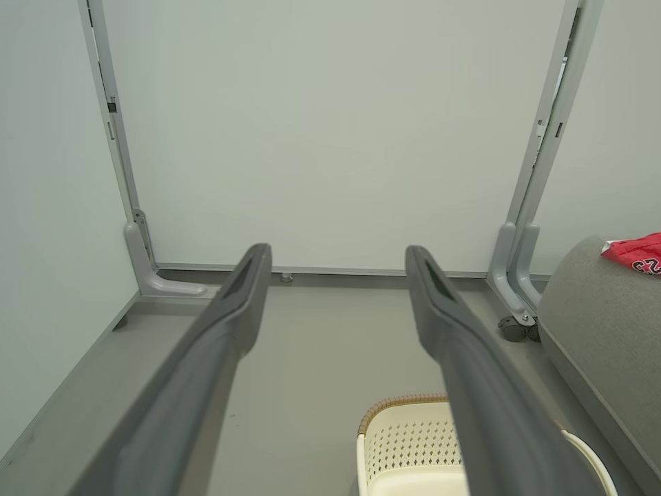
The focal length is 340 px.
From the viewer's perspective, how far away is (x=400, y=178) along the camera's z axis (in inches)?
32.29

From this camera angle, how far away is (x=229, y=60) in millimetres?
685

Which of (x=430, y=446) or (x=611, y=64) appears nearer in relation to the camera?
(x=430, y=446)

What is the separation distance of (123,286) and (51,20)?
0.505 meters

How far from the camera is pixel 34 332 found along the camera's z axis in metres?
0.498

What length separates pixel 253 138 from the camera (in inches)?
30.03

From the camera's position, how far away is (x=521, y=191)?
848mm

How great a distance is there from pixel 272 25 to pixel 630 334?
2.739ft

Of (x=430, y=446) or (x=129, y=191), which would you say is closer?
(x=430, y=446)

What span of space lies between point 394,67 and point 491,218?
0.453 metres

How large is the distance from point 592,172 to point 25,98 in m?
1.155

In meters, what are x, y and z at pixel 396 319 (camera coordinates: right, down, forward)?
(0.172, 0.185, 0.882)

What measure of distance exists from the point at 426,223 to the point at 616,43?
56.4 cm

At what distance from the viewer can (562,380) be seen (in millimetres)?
717

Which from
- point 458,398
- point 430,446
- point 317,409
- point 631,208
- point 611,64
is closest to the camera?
point 458,398

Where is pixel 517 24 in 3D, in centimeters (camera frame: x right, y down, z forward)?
(39.1, -46.7, 67.2)

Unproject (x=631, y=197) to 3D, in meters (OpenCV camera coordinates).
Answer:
(0.788, -0.132, 0.855)

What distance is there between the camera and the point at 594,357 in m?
0.567

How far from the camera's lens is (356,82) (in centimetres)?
71.5

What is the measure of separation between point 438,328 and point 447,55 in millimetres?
780

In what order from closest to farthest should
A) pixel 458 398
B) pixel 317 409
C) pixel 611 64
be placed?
pixel 458 398 < pixel 317 409 < pixel 611 64

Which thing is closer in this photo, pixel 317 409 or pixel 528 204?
pixel 317 409

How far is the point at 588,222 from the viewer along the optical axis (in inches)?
34.99
